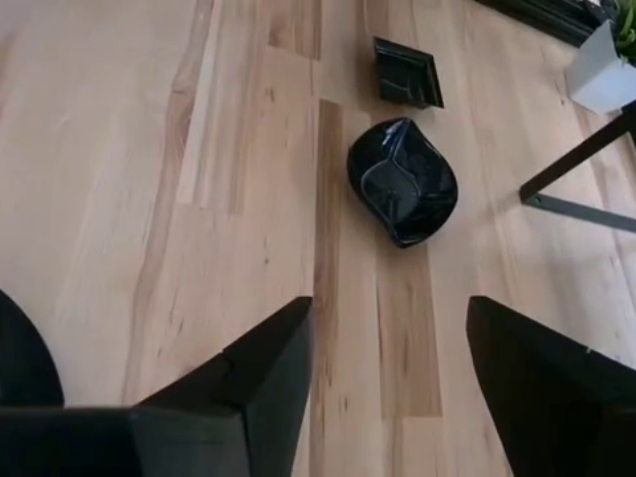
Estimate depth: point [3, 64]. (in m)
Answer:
~0.261 meters
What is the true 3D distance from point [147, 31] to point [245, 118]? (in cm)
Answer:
~9.0 centimeters
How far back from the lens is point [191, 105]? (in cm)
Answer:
~29.4 centimeters
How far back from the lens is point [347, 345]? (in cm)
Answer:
~26.3 centimeters
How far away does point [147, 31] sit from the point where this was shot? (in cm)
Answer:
~30.6 centimeters
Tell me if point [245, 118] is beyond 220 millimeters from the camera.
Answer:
yes
